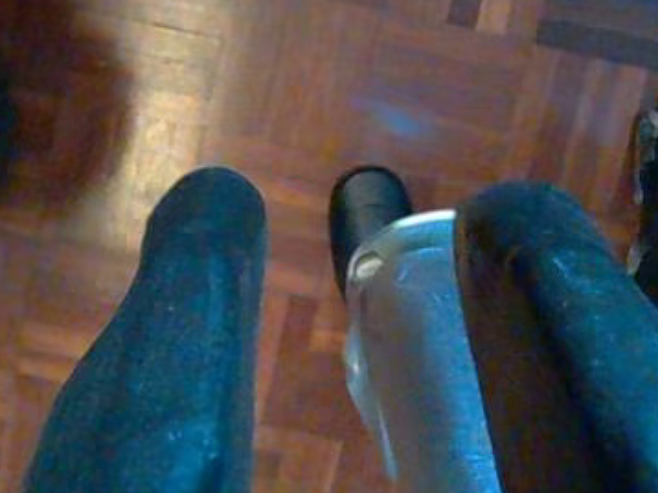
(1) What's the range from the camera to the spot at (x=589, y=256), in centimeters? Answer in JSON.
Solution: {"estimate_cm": 7.7}
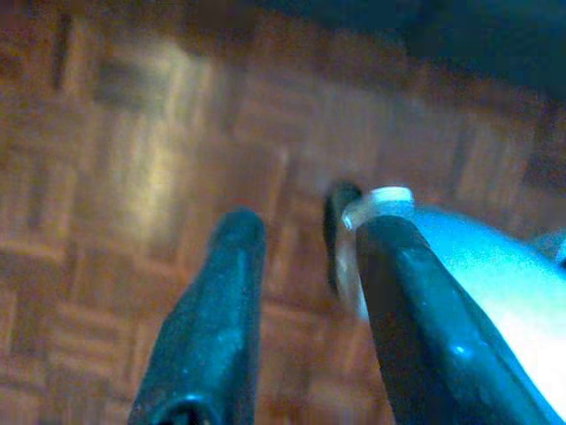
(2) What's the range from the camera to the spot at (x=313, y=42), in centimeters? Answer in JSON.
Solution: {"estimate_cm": 59.6}
